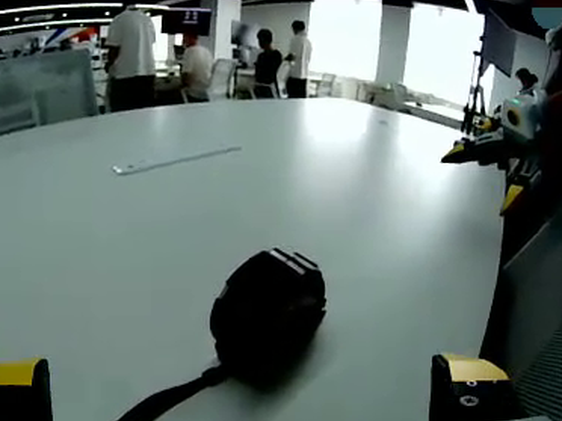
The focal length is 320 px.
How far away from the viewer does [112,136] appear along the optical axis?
67.0 centimetres

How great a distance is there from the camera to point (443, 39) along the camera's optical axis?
480.1cm

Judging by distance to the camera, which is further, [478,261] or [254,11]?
[254,11]

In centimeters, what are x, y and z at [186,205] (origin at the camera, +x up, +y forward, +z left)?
(0.6, 41.7, 12.7)

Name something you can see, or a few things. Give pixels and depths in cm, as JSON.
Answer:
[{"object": "tape measure", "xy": [269, 313], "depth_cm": 19.9}]

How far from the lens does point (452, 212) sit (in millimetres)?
505

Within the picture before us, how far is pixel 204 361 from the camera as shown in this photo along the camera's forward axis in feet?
0.708

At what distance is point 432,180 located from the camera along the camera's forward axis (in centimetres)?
63.7

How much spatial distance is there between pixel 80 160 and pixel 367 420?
61.4cm

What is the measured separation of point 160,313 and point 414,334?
228 millimetres

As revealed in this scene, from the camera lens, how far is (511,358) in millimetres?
228

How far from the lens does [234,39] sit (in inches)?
237.92

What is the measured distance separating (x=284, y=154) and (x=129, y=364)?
532 mm

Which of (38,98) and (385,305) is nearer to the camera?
(385,305)

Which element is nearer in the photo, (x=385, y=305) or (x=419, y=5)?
(x=385, y=305)

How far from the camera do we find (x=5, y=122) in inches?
31.11

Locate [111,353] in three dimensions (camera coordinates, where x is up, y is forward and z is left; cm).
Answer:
(-11.1, 20.2, 12.8)

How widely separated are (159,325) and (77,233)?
182mm
